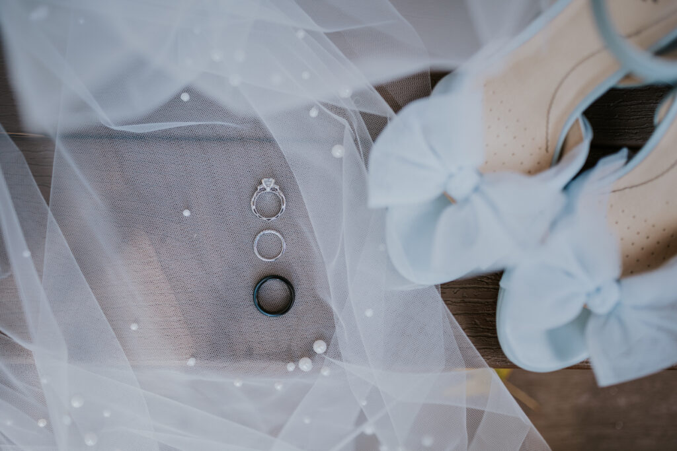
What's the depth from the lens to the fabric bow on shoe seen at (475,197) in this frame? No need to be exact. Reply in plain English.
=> Relative to the camera, the fabric bow on shoe seen at (475,197) sits at a depth of 250 millimetres.
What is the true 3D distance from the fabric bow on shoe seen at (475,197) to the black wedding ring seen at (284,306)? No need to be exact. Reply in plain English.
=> The segment joining the fabric bow on shoe seen at (475,197) and the black wedding ring seen at (284,306) has a length of 117 millimetres.
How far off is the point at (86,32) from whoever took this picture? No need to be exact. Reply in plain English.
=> The distance between the lens and the point at (86,32) is 261 millimetres.
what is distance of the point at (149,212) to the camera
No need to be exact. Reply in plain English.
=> The depth of the point at (149,212) is 277 millimetres.
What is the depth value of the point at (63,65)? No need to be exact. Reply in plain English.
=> From the lens, the point at (63,65) is about 261 millimetres away.
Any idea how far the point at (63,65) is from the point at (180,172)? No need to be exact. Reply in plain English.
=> The point at (180,172) lies at a distance from the point at (63,65) of about 78 millimetres.
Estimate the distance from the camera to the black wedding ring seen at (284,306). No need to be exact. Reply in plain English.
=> The z-distance from the camera to the black wedding ring seen at (284,306) is 279 millimetres.
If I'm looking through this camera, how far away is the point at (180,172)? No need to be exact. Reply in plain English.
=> The range from the camera to the point at (180,172) is 279 millimetres.
